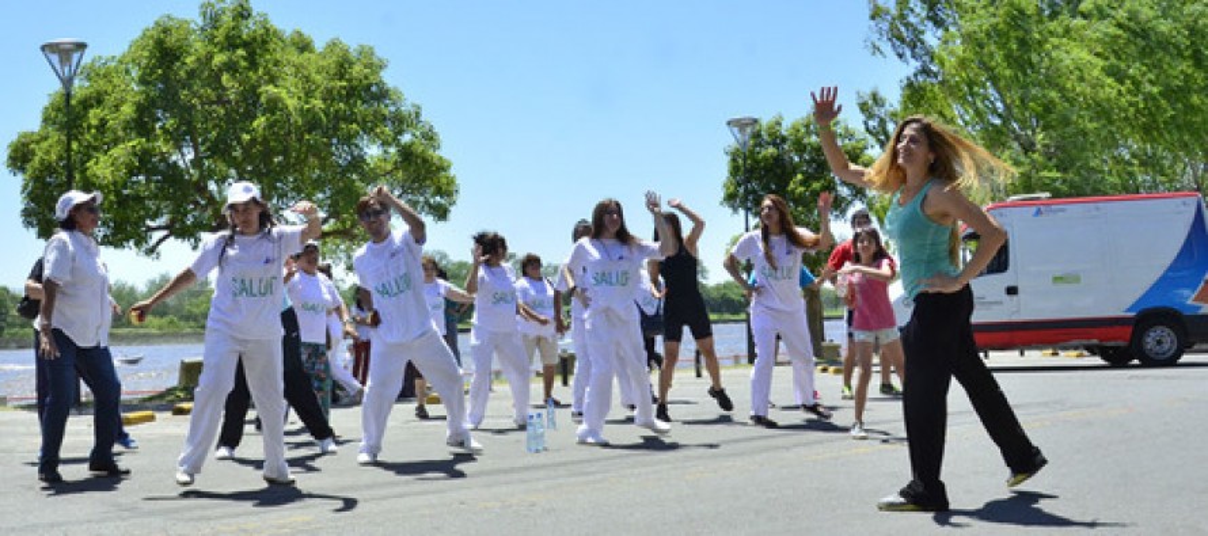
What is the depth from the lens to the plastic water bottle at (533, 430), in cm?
1019.5
